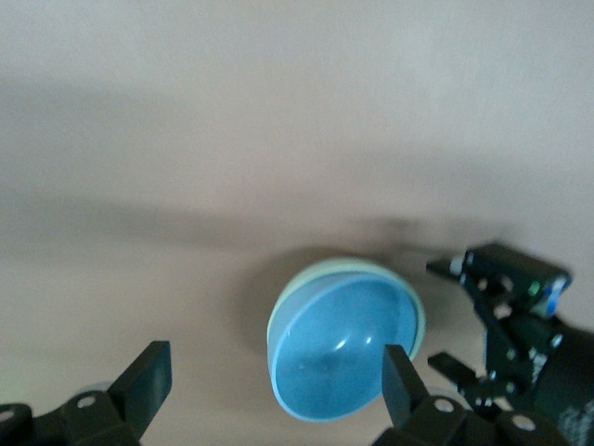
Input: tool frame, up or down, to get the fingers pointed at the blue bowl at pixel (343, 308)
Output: down
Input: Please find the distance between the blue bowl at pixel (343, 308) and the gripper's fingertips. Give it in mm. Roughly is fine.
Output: 177 millimetres
